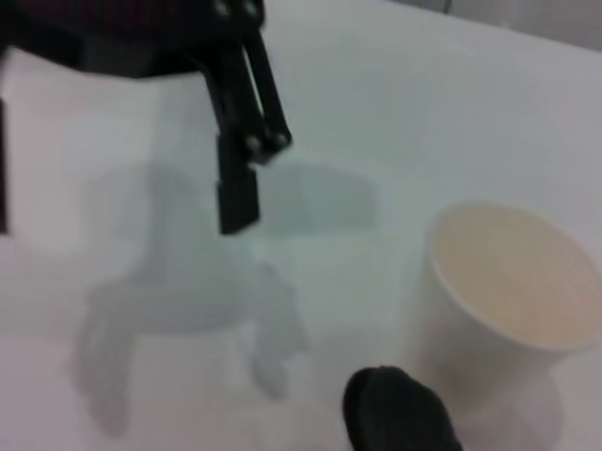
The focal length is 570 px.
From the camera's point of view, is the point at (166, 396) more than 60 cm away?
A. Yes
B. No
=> B.
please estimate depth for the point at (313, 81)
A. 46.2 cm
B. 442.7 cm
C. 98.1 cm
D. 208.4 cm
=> A.
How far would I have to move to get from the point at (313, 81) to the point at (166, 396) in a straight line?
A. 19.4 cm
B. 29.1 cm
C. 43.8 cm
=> B.
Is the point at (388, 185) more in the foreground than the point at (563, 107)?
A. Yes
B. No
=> A.
